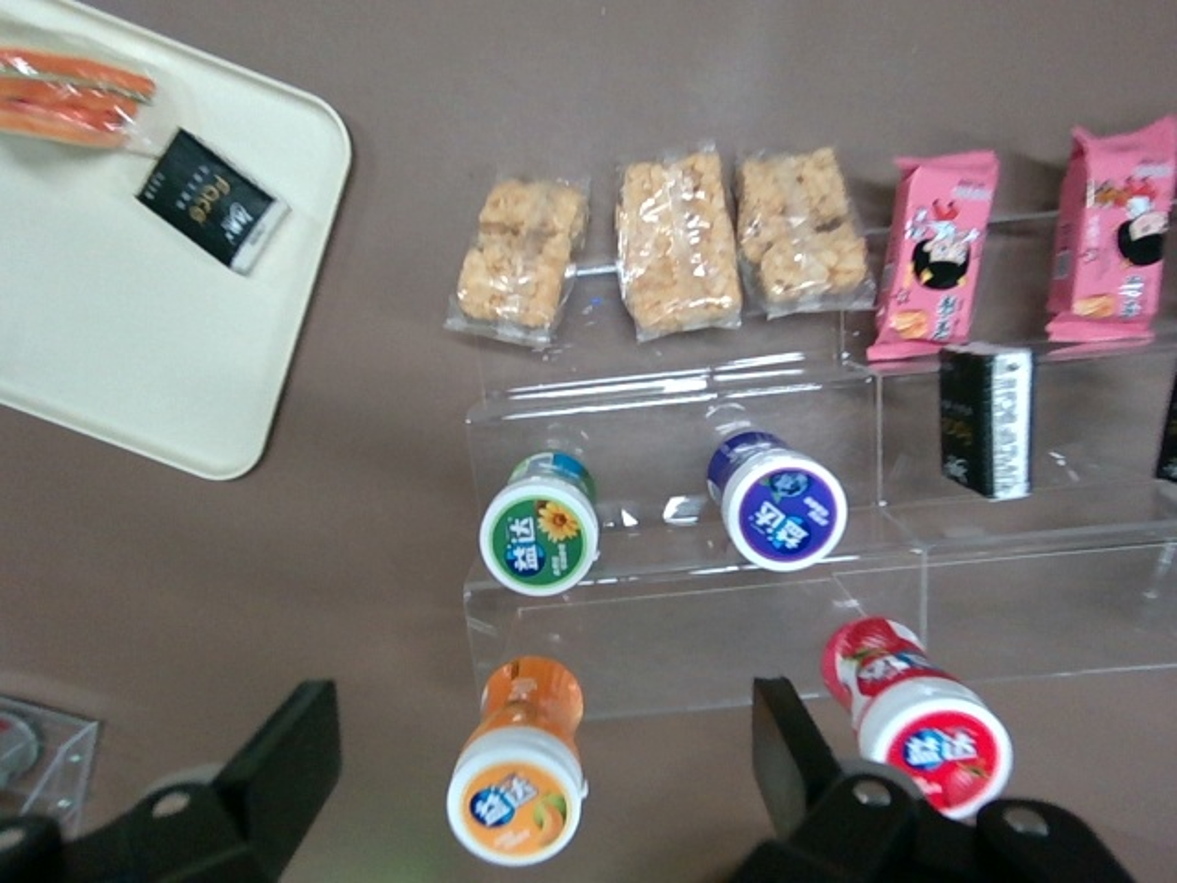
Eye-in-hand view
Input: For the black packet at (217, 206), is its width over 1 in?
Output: yes
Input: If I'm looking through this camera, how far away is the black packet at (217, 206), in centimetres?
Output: That's 43.8 cm.
